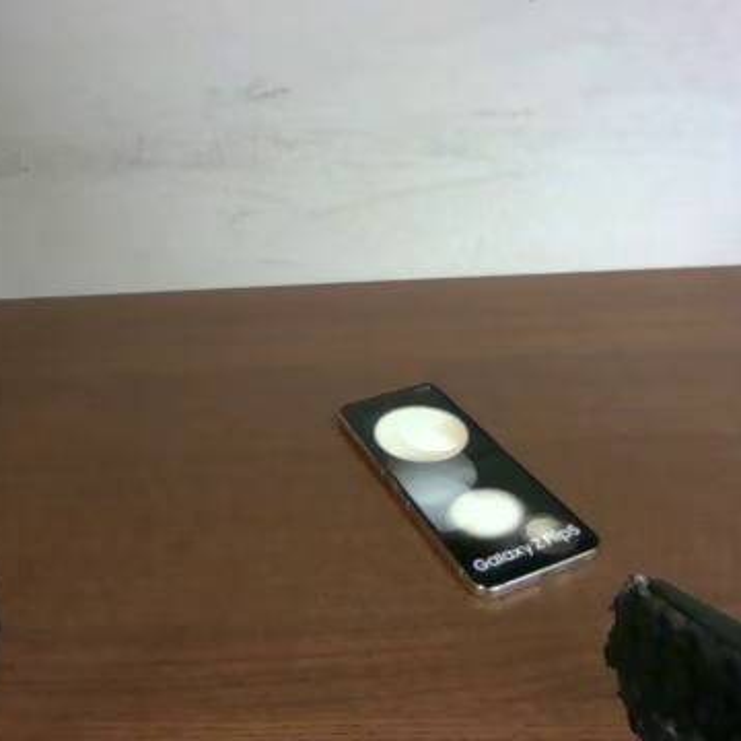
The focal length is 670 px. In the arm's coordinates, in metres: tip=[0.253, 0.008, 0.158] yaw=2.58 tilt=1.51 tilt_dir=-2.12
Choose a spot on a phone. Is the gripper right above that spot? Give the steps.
Phone: pixel (513, 536)
Where the gripper would land: below the image
Gap right in the image: about 0.087 m
Gap up in the image: about 0.187 m
Image right, in the arm's axes = (cos(yaw), sin(yaw)) = (cos(2.58), sin(2.58)) = (-0.846, 0.533)
Image up, in the arm's axes = (-sin(yaw), cos(yaw)) = (-0.533, -0.846)
Move = gap right * image right + gap up * image up = 0.087 * (-0.846, 0.533) + 0.187 * (-0.533, -0.846) = (-0.173, -0.112) m
New position = tip + move = (0.253, 0.008) + (-0.173, -0.112) = (0.080, -0.104) m
Length of the move = sqrt((-0.173)^2 + (-0.112)^2) = 0.206 m
Lined up (within 0.02 m)? 0.206 >= 0.02, so no
